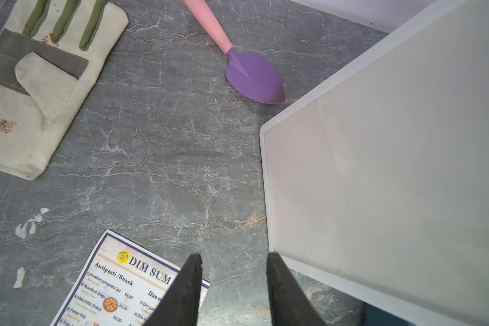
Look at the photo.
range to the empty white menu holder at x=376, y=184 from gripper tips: 11.3cm
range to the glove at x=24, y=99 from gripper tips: 32.6cm
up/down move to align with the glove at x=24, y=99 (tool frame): 4.8cm up
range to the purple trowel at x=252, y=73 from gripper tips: 25.8cm
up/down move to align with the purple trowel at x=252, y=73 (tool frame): 7.3cm up
